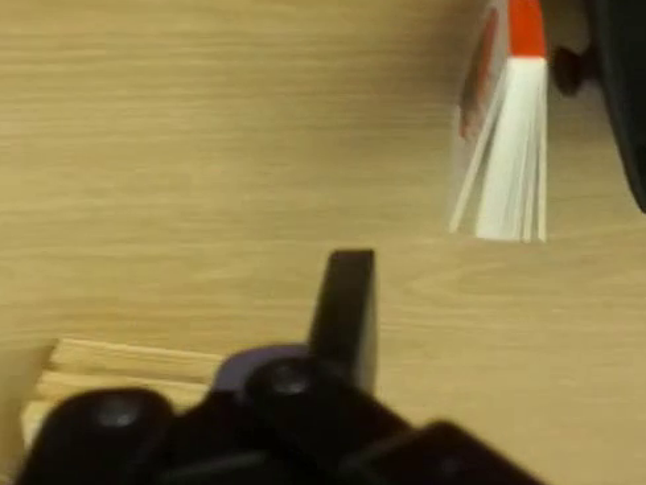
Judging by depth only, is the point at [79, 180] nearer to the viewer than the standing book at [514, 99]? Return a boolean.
False
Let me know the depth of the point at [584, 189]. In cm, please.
49.4 cm or so.
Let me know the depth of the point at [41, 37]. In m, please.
Somewhere near 0.485 m.
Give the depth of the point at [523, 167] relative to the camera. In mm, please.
381 mm, roughly.
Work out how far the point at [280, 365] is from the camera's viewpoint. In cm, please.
11.9 cm or so.
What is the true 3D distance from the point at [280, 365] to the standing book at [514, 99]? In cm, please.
Close to 26.2 cm.
